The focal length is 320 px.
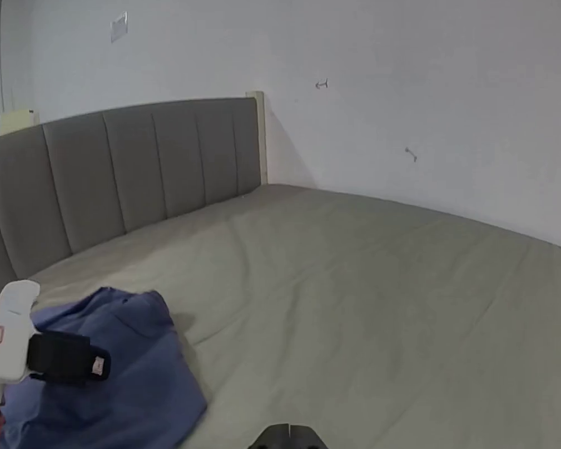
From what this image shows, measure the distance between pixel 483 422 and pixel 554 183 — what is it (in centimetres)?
83.5

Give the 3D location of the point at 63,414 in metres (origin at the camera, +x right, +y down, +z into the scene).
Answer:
(-0.230, 0.181, 0.235)

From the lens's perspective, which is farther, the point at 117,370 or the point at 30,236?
the point at 30,236

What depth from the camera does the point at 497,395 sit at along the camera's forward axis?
270 millimetres

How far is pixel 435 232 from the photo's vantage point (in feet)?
2.460

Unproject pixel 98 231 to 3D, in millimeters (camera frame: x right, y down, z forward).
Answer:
(-483, -3, 760)

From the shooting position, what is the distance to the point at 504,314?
416 mm

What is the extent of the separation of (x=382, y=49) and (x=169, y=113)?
2.285 feet

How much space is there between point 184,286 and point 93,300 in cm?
16.1

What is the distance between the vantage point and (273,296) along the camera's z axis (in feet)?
1.589

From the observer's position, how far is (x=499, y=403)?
25.9 cm

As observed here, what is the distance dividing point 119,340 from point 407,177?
3.145 ft

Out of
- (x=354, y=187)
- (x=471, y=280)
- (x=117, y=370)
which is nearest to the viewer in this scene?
(x=117, y=370)

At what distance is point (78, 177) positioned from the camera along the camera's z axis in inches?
27.21

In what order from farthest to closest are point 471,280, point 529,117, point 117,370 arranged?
point 529,117 → point 471,280 → point 117,370

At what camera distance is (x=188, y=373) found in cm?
32.4

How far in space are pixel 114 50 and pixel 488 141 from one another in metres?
2.150

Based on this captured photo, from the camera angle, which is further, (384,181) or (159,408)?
(384,181)

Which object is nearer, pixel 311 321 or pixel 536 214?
pixel 311 321

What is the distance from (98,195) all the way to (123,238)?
13.5 centimetres

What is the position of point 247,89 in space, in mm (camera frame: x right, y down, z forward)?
(-136, -578, 1282)

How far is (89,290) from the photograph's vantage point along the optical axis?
20.82 inches

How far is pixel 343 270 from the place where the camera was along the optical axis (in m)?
0.563
